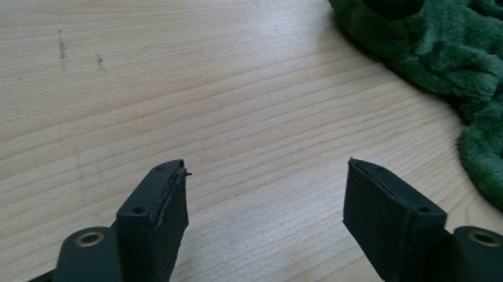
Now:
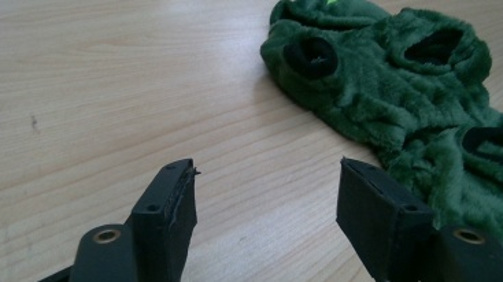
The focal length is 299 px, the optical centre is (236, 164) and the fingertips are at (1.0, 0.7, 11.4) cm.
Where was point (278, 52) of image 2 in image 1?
out of view
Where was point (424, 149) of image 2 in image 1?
out of view
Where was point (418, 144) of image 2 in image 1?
out of view
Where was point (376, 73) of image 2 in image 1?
[463, 17]
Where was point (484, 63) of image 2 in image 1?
out of view
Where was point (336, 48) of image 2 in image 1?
out of view
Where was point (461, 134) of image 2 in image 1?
out of view
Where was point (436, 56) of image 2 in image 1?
out of view
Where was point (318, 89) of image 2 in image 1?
[397, 33]
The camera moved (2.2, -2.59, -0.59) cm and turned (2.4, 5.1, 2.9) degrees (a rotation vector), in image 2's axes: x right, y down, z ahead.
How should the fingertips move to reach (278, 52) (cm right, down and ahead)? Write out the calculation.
Same point in image 1: out of view, so can't triangulate
Depth by eye ~ 20.4 cm
Right of the camera = (x - centre x) * depth / focal length = (278 - 236) * 20.4 / 299 = 2.9 cm
Down from the camera = (y - centre y) * depth / focal length = (52 - 164) * 20.4 / 299 = -7.6 cm
From the fingertips = (right, down, depth) - fingertips = (2.9, -7.6, 20.4) - (1.0, 0.7, 11.4) = (1.9, -8.3, 9.0) cm
Between the fingers? no
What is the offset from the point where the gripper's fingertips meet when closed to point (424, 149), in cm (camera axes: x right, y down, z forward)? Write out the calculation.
Same point in image 1: out of view, so can't triangulate
Depth by eye ~ 18.1 cm
Right of the camera = (x - centre x) * depth / focal length = (424 - 236) * 18.1 / 299 = 11.4 cm
Down from the camera = (y - centre y) * depth / focal length = (149 - 164) * 18.1 / 299 = -0.9 cm
From the fingertips = (right, down, depth) - fingertips = (11.4, -0.9, 18.1) - (1.0, 0.7, 11.4) = (10.4, -1.6, 6.7) cm
Between the fingers? no
